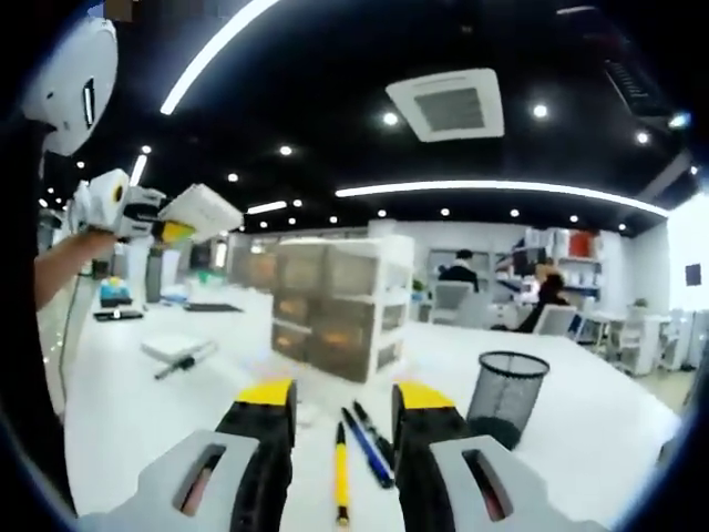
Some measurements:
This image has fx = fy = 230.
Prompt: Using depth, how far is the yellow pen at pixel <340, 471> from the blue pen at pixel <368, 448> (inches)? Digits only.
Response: 1.8

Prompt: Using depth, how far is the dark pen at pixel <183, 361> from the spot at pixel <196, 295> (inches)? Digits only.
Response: 36.7

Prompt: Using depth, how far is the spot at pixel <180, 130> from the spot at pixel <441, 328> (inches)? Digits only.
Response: 149.4

